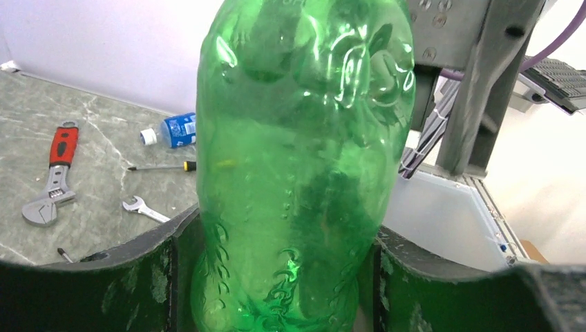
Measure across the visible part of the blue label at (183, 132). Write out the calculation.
True size ≈ 6.0 cm
Edges: (179, 115), (186, 144)
Apparent size = √((186 − 179)² + (144 − 115)²) = 30 px
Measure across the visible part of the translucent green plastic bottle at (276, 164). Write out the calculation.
True size ≈ 6.0 cm
Edges: (198, 163), (396, 168)
Apparent size = √((396 − 198)² + (168 − 163)²) = 198 px
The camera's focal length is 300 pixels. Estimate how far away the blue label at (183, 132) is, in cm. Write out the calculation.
Distance from the camera = focal length × true size / apparent size = 300 × 6.0 / 30 = 60.0 cm
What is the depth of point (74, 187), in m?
0.49
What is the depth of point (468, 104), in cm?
10.3
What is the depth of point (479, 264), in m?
0.65
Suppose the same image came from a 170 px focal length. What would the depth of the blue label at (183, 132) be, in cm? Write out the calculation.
Distance from the camera = focal length × true size / apparent size = 170 × 6.0 / 30 = 34.0 cm
